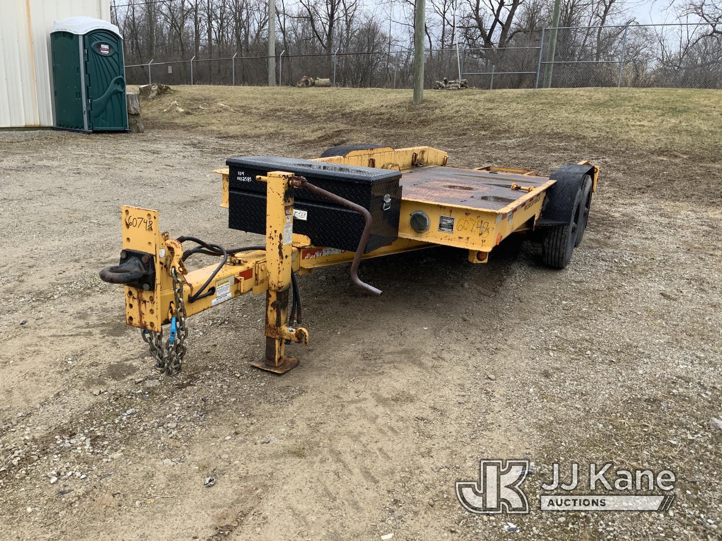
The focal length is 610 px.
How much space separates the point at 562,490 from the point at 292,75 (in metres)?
30.9

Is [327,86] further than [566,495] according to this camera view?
Yes

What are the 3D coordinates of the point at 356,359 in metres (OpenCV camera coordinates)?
(-0.03, 0.58, 4.00)

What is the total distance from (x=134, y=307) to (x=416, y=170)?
4.52 m

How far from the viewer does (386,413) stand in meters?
3.35

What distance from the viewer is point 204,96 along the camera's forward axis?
73.2 feet

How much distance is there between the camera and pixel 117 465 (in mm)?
2834

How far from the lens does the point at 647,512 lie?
269 cm

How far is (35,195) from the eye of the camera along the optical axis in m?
8.42

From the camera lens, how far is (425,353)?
4.13m

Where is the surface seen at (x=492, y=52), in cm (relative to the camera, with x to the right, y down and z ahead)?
(544, -904, 2533)

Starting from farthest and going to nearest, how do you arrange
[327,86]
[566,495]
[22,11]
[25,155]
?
[327,86] → [22,11] → [25,155] → [566,495]

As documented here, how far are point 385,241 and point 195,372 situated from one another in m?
1.47

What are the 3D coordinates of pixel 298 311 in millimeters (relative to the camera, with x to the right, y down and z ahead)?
(-385, 250, 3766)

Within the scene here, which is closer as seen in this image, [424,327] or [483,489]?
[483,489]

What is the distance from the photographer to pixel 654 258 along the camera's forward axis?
6.66m

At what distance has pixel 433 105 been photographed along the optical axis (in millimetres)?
18031

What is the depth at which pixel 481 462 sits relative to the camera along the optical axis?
2969 millimetres

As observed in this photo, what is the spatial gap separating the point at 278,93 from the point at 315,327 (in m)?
20.1

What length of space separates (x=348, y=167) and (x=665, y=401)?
2395mm

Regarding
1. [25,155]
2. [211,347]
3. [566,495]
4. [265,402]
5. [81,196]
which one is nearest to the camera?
[566,495]

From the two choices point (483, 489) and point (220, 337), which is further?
point (220, 337)

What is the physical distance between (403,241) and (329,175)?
1.16 meters
